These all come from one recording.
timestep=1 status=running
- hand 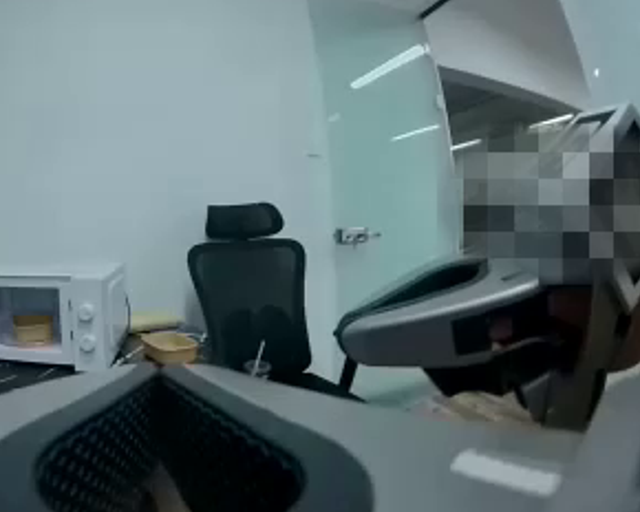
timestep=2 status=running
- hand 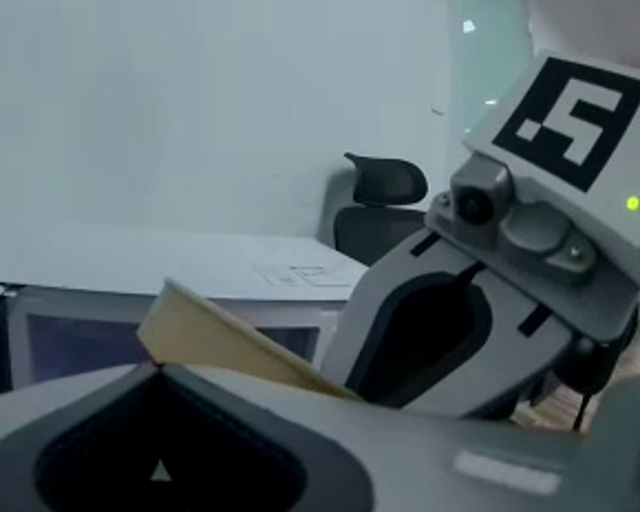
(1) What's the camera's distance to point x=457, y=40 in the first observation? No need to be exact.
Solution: Somewhere near 2.6 meters.
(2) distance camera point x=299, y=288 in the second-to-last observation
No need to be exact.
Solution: 1.5 meters from the camera.
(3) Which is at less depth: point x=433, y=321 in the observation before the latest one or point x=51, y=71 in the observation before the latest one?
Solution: Looks like point x=433, y=321 in the observation before the latest one.
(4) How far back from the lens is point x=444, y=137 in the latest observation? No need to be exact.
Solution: Its depth is about 1.5 meters.
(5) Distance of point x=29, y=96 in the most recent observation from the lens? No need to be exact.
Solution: Estimated at 0.5 meters.
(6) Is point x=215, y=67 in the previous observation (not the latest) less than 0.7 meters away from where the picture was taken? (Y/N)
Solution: N
